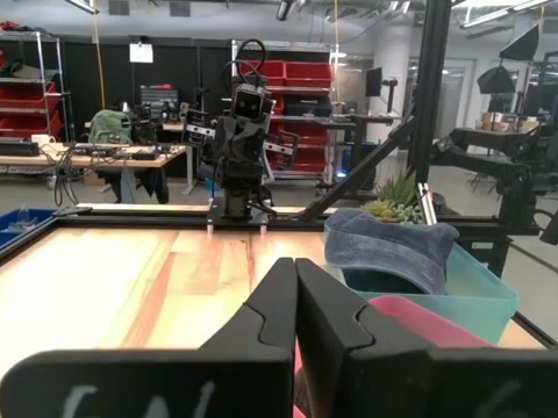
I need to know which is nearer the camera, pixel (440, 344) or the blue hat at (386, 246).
Closer: pixel (440, 344)
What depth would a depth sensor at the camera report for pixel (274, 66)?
441.6 cm.
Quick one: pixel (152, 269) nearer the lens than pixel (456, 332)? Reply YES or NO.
NO
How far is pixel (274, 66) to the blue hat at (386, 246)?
roughly 429.9 cm
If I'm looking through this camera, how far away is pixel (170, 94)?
The camera is 448.2 cm from pixel (170, 94).
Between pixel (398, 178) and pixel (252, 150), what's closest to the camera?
Pixel (252, 150).
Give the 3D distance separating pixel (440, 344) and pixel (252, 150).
Roughly 38.3 cm.
